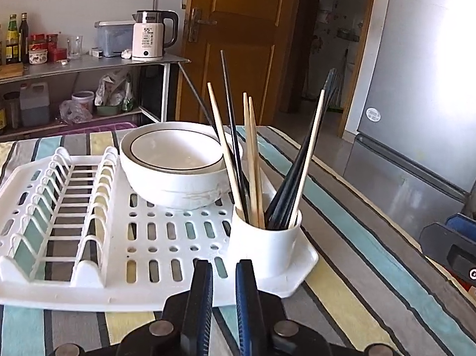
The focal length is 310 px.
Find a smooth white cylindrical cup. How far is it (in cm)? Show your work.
Location: (270, 249)
Opposite edges: (229, 238), (294, 247)
Apparent size = √((294 − 229)² + (247 − 238)²) = 66 px
True size ≈ 6.4 cm
Distance from the camera = focal length × true size / apparent size = 310 × 6.4 / 66 = 30.1 cm
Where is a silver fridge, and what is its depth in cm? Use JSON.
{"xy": [455, 18], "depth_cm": 62.3}
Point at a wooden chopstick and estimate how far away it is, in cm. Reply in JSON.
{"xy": [229, 157], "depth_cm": 29.8}
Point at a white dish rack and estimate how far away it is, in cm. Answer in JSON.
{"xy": [66, 237], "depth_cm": 30.6}
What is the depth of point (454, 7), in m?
0.608
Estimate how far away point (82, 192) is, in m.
0.388
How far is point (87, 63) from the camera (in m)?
1.198
